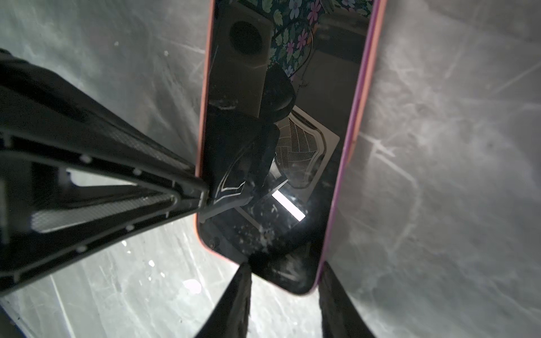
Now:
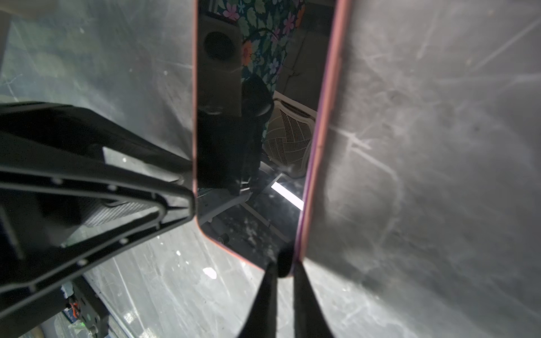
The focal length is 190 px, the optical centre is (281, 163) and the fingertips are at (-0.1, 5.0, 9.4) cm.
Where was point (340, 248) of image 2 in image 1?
[353, 254]
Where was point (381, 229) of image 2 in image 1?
[397, 235]
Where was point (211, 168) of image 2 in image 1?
[214, 165]
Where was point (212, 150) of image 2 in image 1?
[218, 144]
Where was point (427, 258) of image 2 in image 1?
[438, 263]
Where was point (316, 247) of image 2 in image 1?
[329, 252]
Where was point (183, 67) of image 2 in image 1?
[191, 50]
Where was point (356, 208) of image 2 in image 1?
[374, 214]
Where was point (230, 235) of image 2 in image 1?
[221, 239]
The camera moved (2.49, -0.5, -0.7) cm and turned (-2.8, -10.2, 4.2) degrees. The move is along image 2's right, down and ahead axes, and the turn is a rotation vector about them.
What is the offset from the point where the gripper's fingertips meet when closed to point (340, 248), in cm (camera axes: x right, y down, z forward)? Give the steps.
In image 1: (353, 254)
Lens distortion: small
Corrected for the turn = (353, 254) rotated by (2.8, 10.2, -4.2) degrees = (400, 243)
Parallax in x = 400 - 340 = 60 px
Pixels from centre = 400 - 281 = 119 px
Depth = (focal length * move right - pixels from centre * move ahead) / parallax = (190 * 2.49 - 119 * (-0.7)) / 60 = (473.1 - (-83.3)) / 60 = 556.4 / 60 = 9.3 cm
Right of the camera ~ 2.9 cm
Down from the camera ~ 3.9 cm
Offset = (right, down, depth) - fingertips = (2.9, 3.9, 9.3) - (-0.1, 5.0, 9.4) = (3.0, -1.1, -0.1) cm
Is that point where the fingertips would close? maybe
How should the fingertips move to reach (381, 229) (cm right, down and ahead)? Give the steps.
In image 1: (397, 235)
Lens distortion: small
Corrected for the turn = (397, 235) rotated by (2.8, 10.2, -4.2) degrees = (453, 223)
Parallax in x = 453 - 381 = 72 px
Pixels from centre = 453 - 281 = 172 px
Depth = (focal length * move right - pixels from centre * move ahead) / parallax = (190 * 2.49 - 172 * (-0.7)) / 72 = (473.1 - (-120.4)) / 72 = 593.5 / 72 = 8.2 cm
Right of the camera ~ 4.3 cm
Down from the camera ~ 2.7 cm
Offset = (right, down, depth) - fingertips = (4.3, 2.7, 8.2) - (-0.1, 5.0, 9.4) = (4.4, -2.3, -1.2) cm
Is that point where the fingertips would close? no
